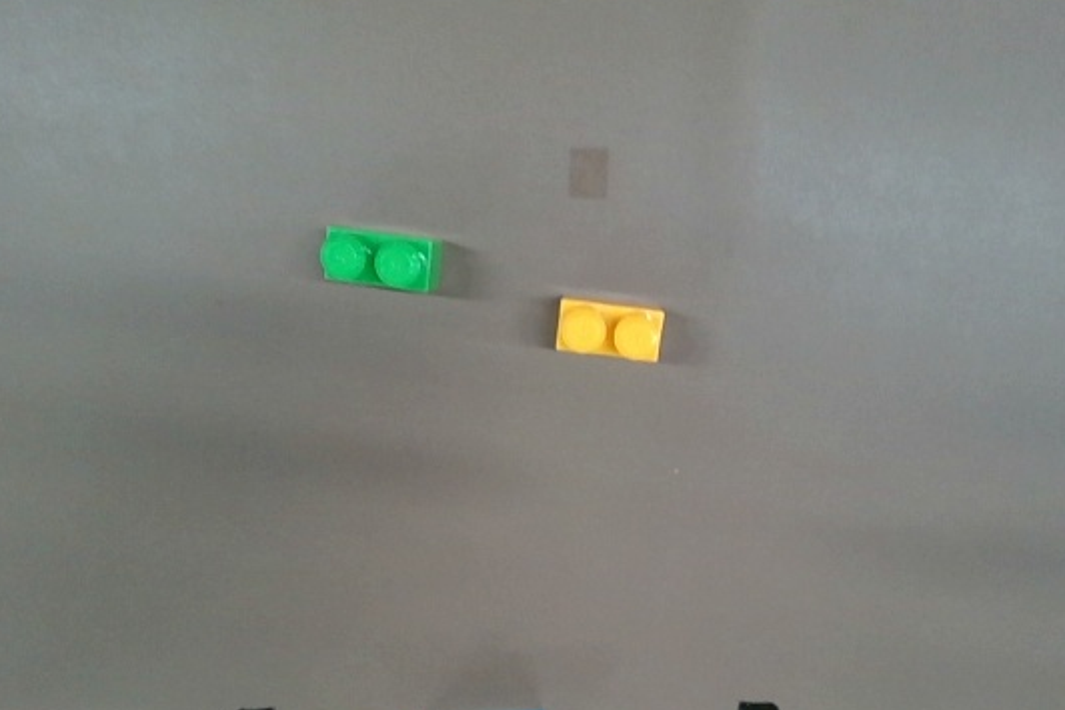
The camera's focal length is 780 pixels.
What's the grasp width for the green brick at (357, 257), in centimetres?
About 3.2 centimetres.
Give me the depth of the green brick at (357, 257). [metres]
About 0.442 metres.
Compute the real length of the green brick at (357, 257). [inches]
About 2.7 inches.
